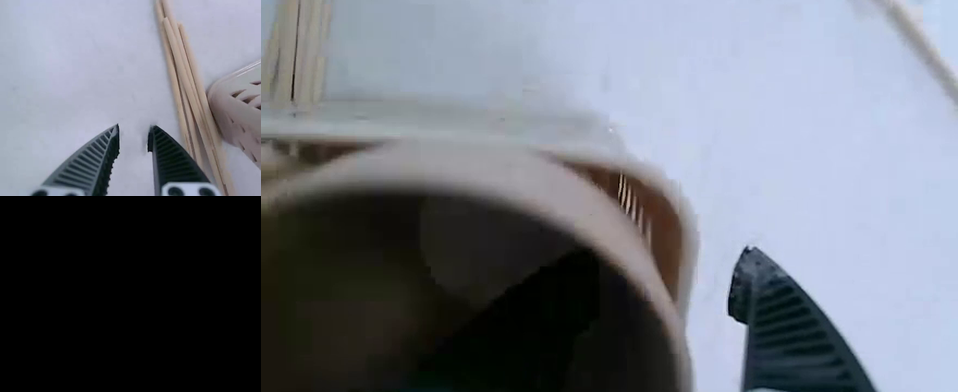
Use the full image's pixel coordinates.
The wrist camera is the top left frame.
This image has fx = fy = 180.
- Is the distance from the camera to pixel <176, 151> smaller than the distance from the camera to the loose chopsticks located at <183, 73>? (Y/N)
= Y
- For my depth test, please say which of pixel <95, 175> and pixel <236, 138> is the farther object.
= pixel <236, 138>
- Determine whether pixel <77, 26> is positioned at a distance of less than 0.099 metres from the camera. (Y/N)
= N
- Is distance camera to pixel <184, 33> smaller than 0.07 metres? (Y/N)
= N
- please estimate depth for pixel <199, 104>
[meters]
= 0.17
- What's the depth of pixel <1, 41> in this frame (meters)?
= 0.17
